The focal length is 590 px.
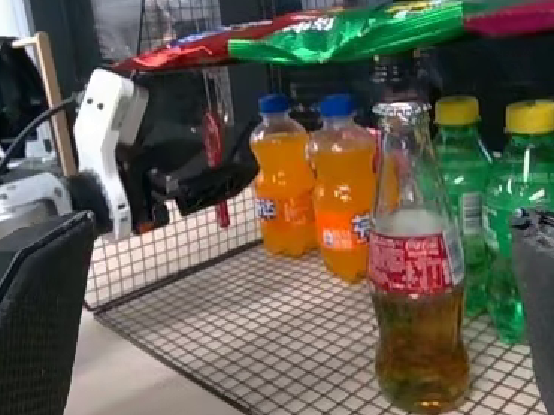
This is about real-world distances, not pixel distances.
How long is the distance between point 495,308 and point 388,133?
0.564ft

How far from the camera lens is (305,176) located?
0.56 meters

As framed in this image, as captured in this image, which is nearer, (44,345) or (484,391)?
(44,345)

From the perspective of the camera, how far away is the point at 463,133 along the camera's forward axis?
40.7 cm

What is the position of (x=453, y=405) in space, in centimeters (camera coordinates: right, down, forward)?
(9.9, 11.2, 34.5)

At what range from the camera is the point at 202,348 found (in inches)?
17.21

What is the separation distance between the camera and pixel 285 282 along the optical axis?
1.745ft

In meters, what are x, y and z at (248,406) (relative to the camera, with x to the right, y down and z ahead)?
(-0.018, 0.123, 0.370)

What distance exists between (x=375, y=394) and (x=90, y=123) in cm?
24.8

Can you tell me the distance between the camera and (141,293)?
1.778ft

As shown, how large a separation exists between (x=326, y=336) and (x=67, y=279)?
364mm

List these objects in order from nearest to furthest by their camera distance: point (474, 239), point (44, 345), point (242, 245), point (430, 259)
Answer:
point (44, 345)
point (430, 259)
point (474, 239)
point (242, 245)

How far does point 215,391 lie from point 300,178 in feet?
0.76

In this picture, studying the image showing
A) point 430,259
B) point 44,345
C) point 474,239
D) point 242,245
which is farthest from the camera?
point 242,245

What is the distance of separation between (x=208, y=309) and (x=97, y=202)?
165mm

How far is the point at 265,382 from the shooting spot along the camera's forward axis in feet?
1.28

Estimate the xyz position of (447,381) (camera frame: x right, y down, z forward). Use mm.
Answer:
(94, 96, 337)

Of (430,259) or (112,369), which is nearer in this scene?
(430,259)

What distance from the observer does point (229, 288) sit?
53.3 cm

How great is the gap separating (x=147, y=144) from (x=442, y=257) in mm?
206

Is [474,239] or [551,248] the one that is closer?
[551,248]

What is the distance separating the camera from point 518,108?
1.207 ft

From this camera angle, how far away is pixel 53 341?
8.0cm
